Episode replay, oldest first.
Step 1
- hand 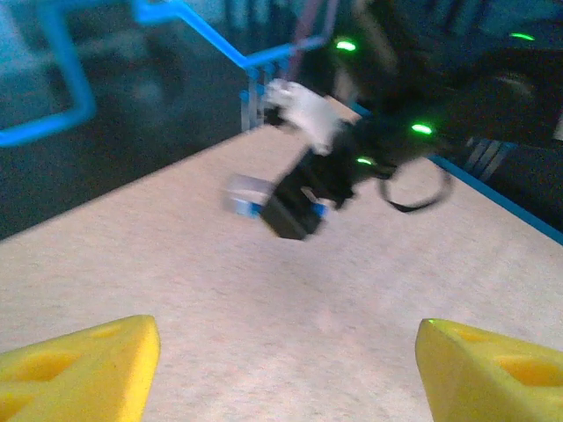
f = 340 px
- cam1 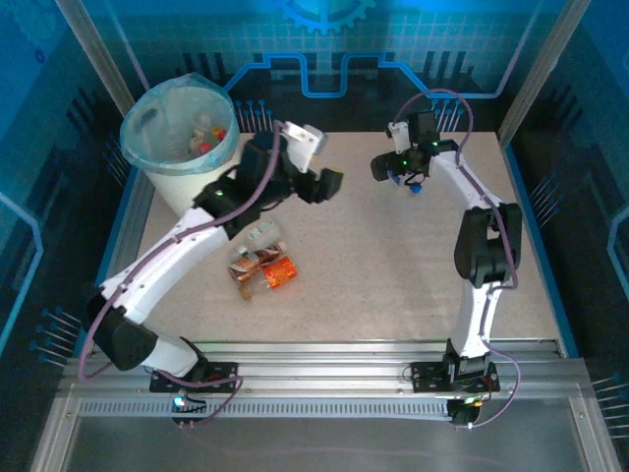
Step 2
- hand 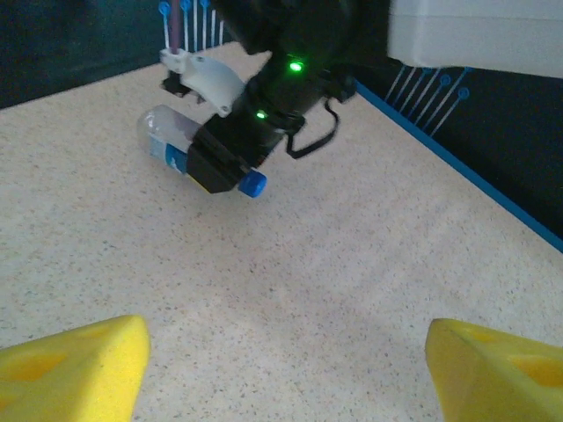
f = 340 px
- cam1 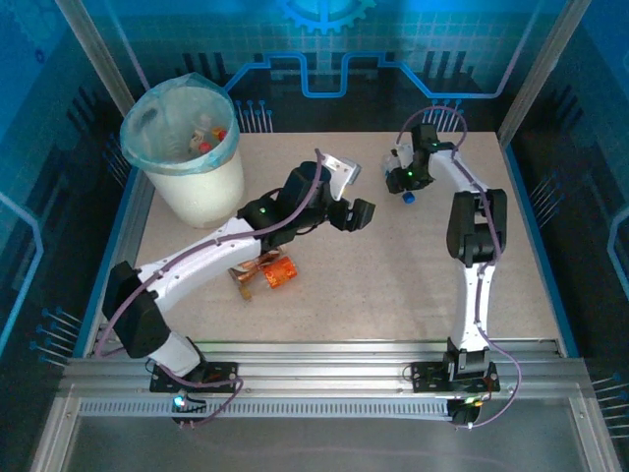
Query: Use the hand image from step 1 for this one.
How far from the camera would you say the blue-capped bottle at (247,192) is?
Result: 20.6 inches or so.
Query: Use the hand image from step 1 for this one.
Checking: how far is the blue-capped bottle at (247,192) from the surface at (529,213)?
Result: I get 20.6 inches.
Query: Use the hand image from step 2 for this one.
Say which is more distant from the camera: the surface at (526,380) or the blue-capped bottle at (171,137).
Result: The farther one is the blue-capped bottle at (171,137).
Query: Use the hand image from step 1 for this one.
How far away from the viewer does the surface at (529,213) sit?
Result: Its depth is about 24.7 inches.
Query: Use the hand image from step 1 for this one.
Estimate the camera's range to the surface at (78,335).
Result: Depth: 3.0 inches.
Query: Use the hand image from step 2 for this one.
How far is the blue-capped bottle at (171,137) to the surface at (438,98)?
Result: Roughly 17.7 inches in a straight line.
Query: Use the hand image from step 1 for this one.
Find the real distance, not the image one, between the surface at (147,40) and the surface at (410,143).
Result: I'd say 15.2 inches.
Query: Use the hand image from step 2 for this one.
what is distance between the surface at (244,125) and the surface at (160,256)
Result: My estimate is 7.0 inches.
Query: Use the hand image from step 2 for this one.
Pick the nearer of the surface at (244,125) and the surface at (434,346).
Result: It's the surface at (434,346).
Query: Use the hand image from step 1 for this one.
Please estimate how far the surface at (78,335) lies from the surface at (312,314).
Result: Looks like 16.1 inches.
